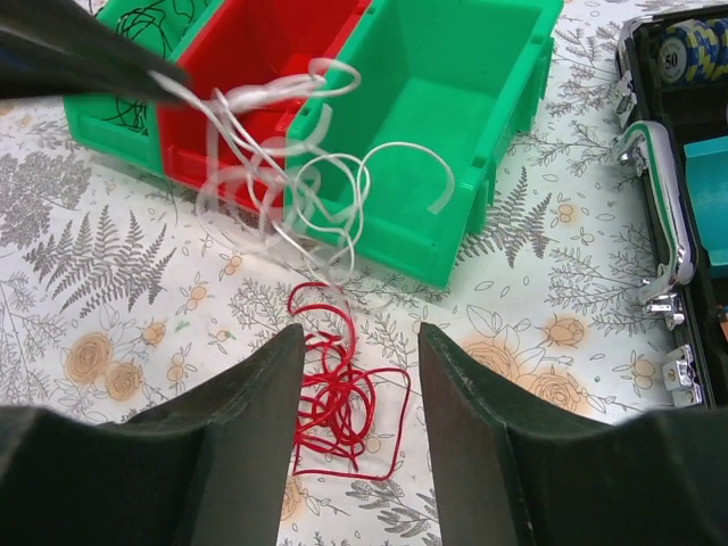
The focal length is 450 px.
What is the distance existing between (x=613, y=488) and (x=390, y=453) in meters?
0.237

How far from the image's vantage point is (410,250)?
26.5 cm

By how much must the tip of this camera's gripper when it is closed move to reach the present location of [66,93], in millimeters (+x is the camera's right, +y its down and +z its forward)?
(-106, -86, 11)

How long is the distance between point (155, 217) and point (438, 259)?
0.254m

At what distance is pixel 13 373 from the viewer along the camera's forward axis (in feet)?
1.145

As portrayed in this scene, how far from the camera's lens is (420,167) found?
0.331 m

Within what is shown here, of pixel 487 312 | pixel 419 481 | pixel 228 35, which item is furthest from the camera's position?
pixel 228 35

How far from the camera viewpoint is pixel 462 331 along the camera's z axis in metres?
0.280

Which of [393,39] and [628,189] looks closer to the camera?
[628,189]

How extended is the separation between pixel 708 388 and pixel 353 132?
25.6 centimetres

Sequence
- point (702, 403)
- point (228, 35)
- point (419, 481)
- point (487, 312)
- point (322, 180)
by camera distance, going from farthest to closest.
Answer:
point (228, 35)
point (322, 180)
point (487, 312)
point (419, 481)
point (702, 403)

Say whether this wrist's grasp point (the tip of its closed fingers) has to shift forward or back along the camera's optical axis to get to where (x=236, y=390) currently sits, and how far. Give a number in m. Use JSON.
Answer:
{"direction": "back", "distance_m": 0.061}

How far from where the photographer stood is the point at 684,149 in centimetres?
25.3

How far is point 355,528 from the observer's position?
0.251 metres

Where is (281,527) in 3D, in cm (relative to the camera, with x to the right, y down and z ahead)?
(-4.9, 14.6, 26.0)

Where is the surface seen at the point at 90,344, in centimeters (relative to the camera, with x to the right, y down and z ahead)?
(-21.2, 5.1, 34.3)

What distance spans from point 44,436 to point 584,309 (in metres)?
0.281

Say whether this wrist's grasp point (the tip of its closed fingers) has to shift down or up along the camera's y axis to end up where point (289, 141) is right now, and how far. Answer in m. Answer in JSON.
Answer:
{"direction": "up", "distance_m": 0.101}

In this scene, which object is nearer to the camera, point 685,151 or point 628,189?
point 685,151

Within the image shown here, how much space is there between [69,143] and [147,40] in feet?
0.474

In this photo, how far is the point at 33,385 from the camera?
340 millimetres

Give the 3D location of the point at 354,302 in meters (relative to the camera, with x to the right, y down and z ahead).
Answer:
(-0.007, 0.016, 0.305)

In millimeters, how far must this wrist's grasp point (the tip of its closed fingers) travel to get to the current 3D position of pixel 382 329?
145

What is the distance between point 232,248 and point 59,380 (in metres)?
0.165

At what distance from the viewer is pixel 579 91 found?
32.8 centimetres

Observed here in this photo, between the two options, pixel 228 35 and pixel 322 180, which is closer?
pixel 322 180

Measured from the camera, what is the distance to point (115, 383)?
0.323 metres
